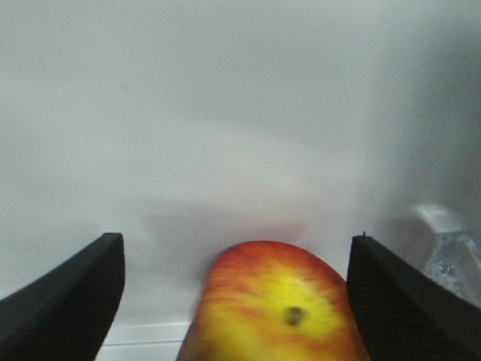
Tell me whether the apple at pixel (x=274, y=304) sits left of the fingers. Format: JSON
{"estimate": false}
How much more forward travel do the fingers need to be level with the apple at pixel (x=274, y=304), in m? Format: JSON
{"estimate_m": 0.006}
